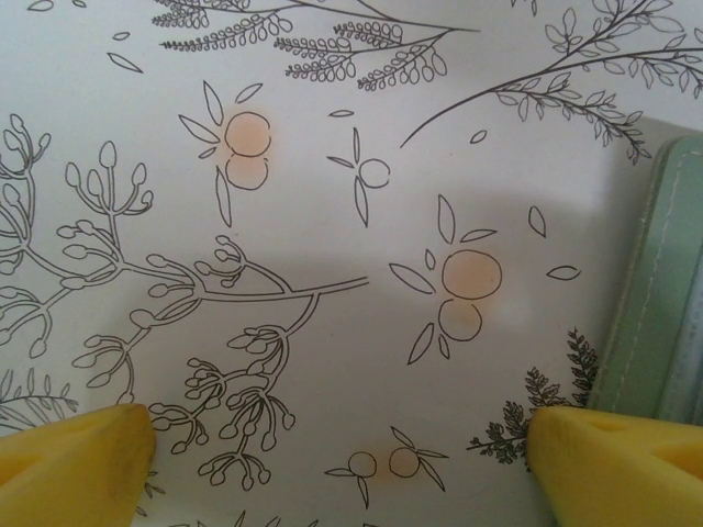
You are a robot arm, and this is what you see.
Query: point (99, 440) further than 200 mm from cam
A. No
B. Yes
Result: A. No
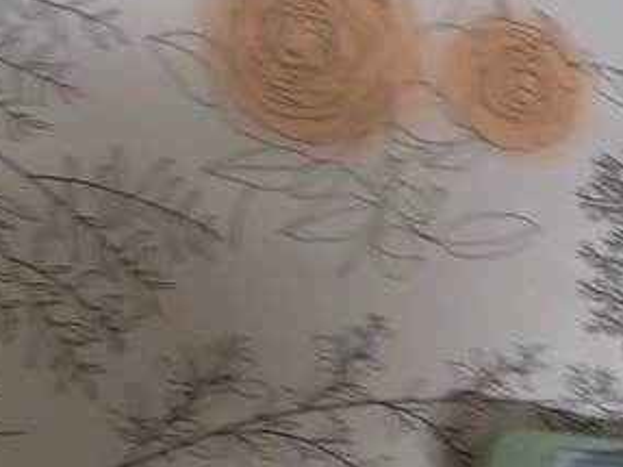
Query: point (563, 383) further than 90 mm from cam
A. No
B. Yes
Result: B. Yes
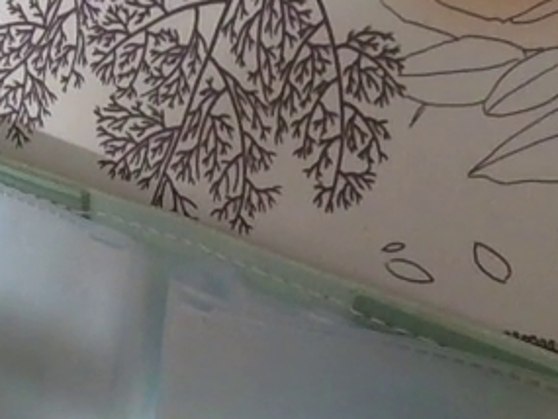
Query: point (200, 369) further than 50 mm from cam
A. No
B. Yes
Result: B. Yes
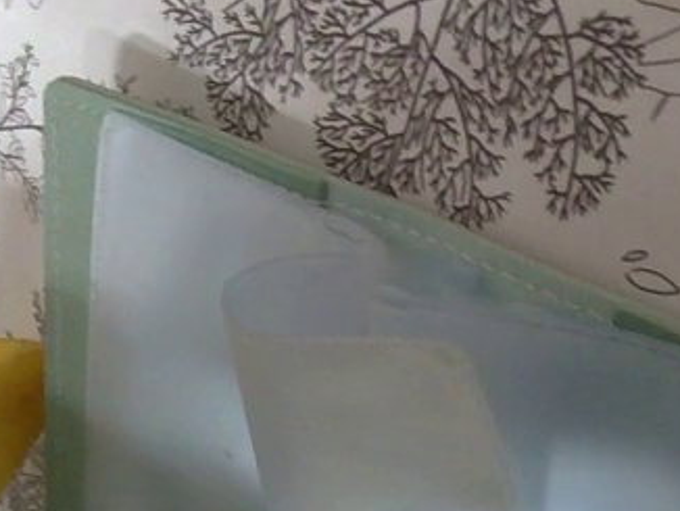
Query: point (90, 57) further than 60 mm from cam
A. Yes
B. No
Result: A. Yes
